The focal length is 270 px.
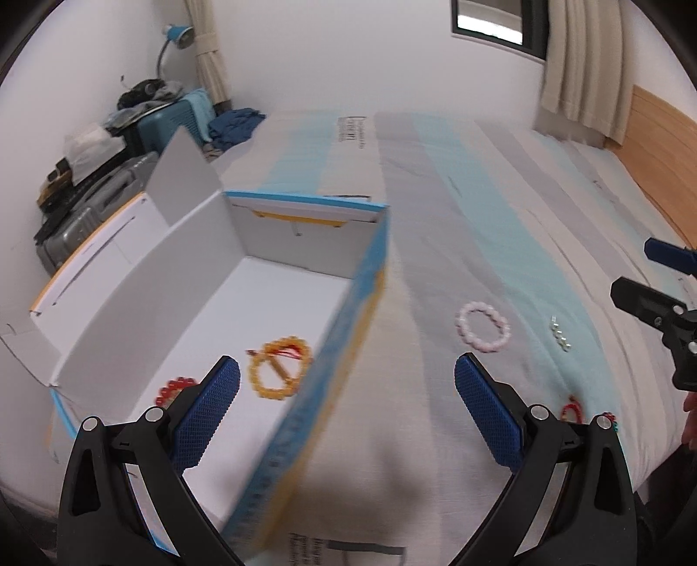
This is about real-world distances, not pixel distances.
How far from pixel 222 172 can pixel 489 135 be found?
3.157 ft

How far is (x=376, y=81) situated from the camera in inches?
33.59

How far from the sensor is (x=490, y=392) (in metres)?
0.079

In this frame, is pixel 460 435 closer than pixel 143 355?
Yes

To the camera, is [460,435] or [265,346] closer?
[460,435]

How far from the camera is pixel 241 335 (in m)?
0.301

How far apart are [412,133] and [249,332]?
2.755 feet

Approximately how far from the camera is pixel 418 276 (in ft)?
1.176

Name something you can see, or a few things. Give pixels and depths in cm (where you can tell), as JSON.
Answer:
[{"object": "yellow bead bracelet", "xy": [281, 370]}, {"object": "red cord bracelet", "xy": [571, 407]}, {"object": "open white cardboard box", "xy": [279, 243], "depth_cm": 35.3}, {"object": "pink bead bracelet", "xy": [482, 327]}, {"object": "wooden headboard", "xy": [662, 144]}, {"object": "red bead bracelet", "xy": [174, 388]}]

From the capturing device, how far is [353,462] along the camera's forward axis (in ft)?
0.664

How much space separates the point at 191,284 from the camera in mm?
309

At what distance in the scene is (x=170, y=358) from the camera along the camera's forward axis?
0.914ft

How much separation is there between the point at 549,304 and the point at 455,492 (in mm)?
286

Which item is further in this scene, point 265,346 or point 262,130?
point 262,130

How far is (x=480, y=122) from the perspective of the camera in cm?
88.5

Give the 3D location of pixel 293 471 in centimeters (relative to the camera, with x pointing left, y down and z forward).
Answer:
(4.1, 14.4, 16.8)

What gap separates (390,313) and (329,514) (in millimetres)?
231

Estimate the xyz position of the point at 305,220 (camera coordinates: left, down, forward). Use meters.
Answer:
(0.048, -0.077, 0.305)
